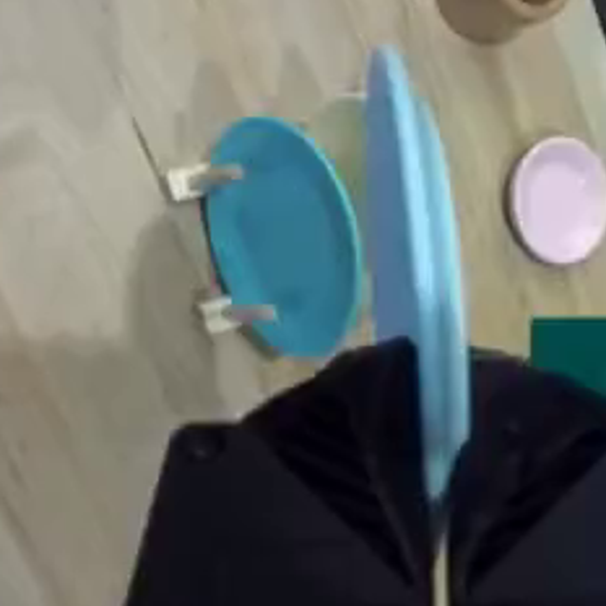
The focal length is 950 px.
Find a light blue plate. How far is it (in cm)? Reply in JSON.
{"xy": [282, 235], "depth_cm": 43.7}
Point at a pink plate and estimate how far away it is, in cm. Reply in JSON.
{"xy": [560, 180], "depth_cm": 60.4}
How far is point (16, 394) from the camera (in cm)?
44.1
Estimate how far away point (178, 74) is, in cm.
48.0
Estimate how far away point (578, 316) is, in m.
0.625
